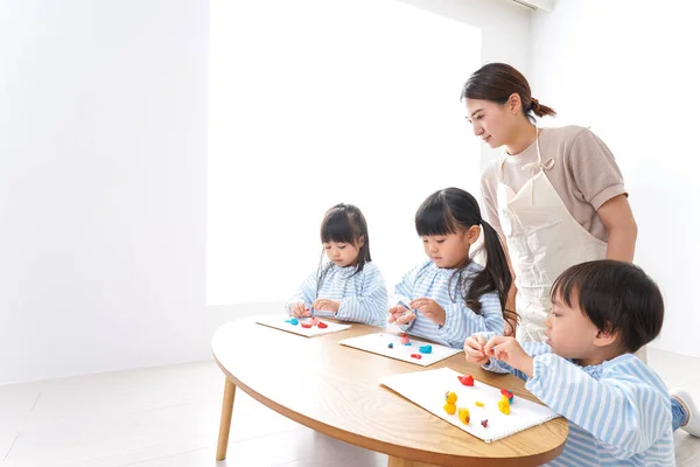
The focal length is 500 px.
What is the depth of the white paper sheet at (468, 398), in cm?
90.9
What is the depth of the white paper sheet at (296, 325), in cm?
154.7
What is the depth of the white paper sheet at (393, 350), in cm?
129.5
